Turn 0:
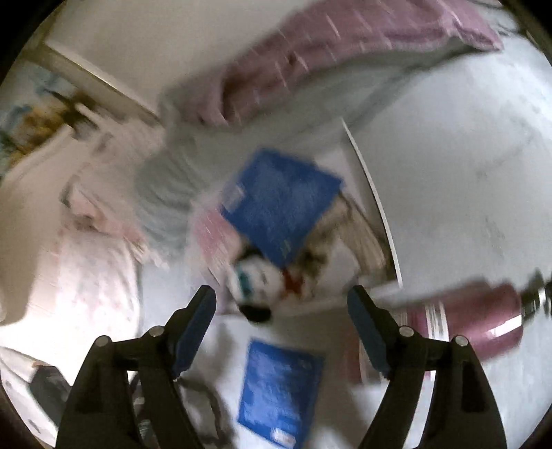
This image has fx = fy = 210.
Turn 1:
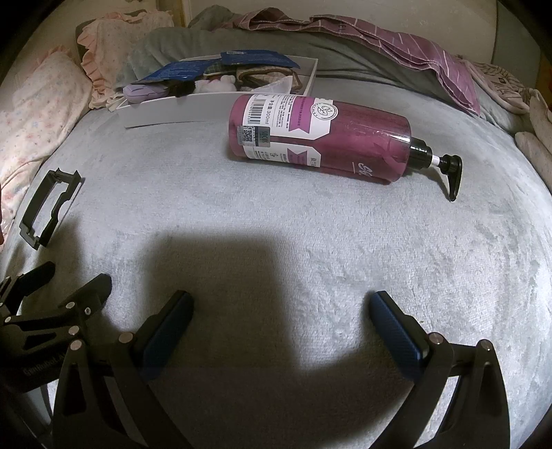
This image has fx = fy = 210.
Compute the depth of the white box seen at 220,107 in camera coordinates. 19.0cm
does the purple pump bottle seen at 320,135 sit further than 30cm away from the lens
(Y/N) N
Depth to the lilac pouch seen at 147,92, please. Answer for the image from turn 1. 17.9cm
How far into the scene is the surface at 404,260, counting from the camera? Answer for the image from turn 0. 15.7cm
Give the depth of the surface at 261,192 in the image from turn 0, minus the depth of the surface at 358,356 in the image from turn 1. 13.3cm
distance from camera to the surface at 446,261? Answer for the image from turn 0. 13.2cm
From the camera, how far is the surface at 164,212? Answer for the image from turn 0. 34.9cm
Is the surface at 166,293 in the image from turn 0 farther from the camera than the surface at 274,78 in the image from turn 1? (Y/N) Y
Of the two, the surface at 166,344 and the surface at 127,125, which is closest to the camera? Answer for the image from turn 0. the surface at 166,344
